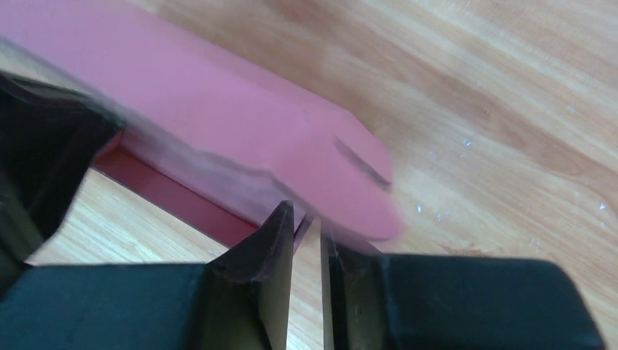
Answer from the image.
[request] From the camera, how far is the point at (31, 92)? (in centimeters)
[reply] approx. 11.3 cm
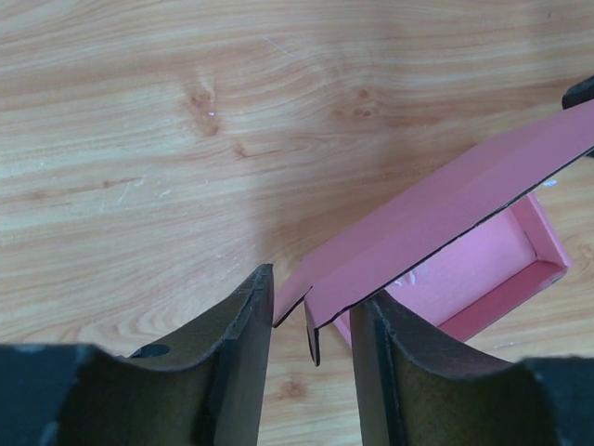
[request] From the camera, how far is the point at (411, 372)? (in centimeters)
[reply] approx. 6.0 cm
